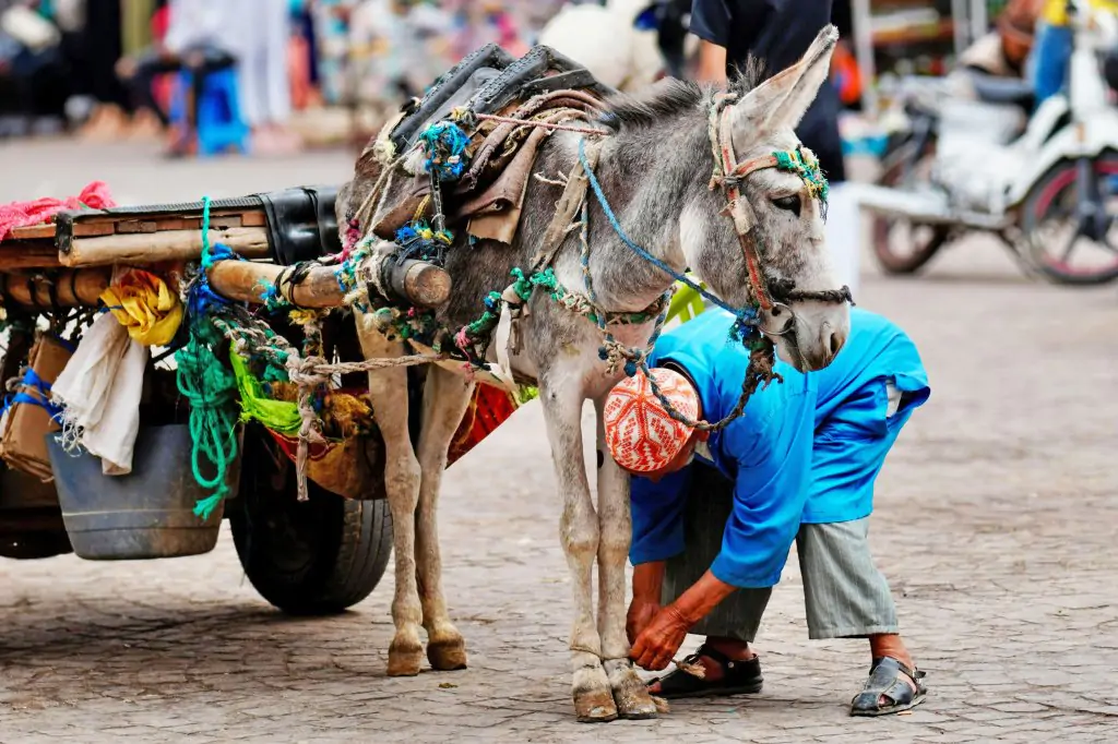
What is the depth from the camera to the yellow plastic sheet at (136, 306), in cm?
1094.5
